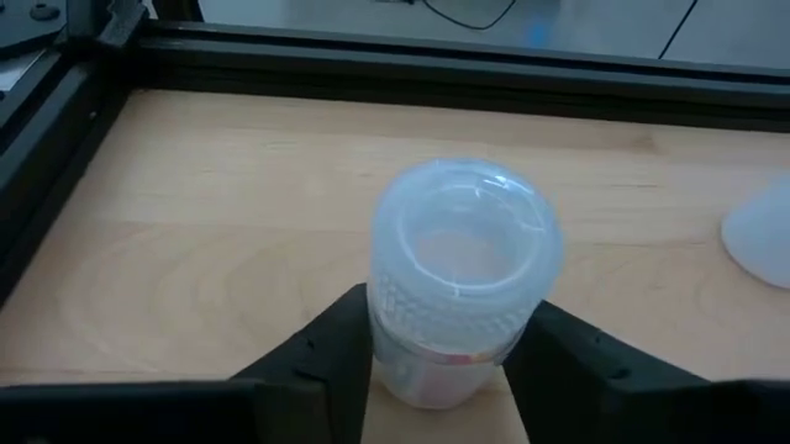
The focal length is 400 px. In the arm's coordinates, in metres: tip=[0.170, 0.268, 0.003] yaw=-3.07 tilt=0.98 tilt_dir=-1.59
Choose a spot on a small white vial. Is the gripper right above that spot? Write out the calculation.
Small white vial: pixel (463, 278)
Where the gripper would land: (435, 295)
Error right in the picture ≈ -0.003 m
Error up in the picture ≈ -0.014 m, ignoring height (the point only appears above the landing spot because of the viewpoint)
Picture right, in the arm's axes = (cos(yaw), sin(yaw)) = (cos(-3.07), sin(-3.07)) = (-0.997, -0.072)
Picture up, in the arm's axes = (-sin(yaw), cos(yaw)) = (0.072, -0.997)
Move = error right * picture right + error up * picture up = -0.003 * (-0.997, -0.072) + (-0.014) * (0.072, -0.997) = (0.002, 0.014) m
Target = tip + move = (0.170, 0.268) + (0.002, 0.014) = (0.172, 0.282) m
Length of the move = sqrt(0.002^2 + 0.014^2) = 0.014 m
Lined up (within 0.02 m)? 0.014 < 0.02, so yes
